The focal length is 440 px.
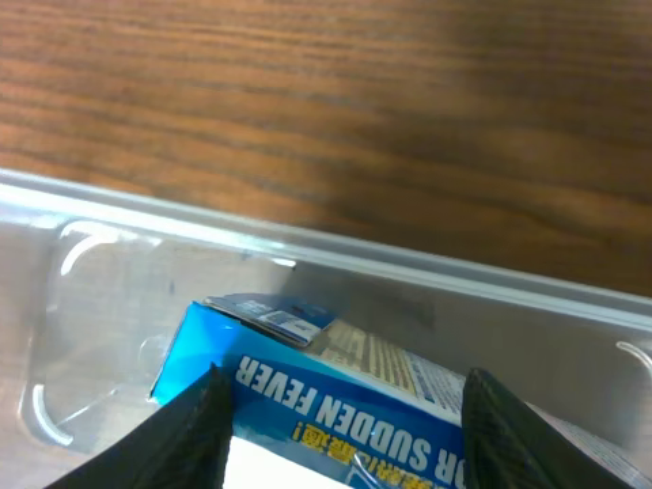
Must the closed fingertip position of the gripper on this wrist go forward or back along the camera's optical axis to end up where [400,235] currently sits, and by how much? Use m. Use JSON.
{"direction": "forward", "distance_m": 0.107}

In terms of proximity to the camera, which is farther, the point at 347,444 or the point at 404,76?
the point at 404,76

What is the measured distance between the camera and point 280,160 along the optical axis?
21.0cm

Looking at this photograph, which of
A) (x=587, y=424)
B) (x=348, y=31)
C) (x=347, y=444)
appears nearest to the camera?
(x=347, y=444)

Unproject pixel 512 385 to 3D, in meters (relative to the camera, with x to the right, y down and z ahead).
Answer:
(0.083, 0.063, 0.192)

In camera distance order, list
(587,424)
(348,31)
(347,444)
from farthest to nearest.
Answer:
(348,31) > (587,424) > (347,444)

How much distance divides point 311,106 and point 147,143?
0.082m

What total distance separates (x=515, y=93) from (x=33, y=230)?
24.1 centimetres

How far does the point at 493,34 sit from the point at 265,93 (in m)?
0.112

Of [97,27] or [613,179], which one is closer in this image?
[613,179]

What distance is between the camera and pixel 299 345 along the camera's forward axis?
0.325ft

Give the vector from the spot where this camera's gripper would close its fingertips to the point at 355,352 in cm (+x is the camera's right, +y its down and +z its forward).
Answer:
(0.4, -0.5, 2.5)

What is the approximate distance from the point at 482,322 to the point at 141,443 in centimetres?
16.4

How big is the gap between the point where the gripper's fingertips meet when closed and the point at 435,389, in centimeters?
3.0

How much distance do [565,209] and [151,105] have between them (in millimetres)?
203

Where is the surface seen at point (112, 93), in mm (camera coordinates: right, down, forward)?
(-105, -75, 221)

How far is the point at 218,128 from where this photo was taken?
0.214m

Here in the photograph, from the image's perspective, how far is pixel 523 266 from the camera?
19.5 cm

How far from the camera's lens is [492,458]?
0.076 meters

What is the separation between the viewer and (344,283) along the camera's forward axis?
8.00 inches

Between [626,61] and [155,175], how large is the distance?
22.8 cm

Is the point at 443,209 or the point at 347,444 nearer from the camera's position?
the point at 347,444

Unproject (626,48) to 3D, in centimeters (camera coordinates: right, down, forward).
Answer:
(14.0, -9.1, 19.6)

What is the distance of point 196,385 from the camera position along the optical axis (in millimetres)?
84

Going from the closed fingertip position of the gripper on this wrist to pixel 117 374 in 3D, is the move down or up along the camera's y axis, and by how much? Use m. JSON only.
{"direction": "down", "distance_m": 0.027}

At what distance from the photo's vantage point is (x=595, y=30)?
0.198m

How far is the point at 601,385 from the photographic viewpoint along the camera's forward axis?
188 millimetres
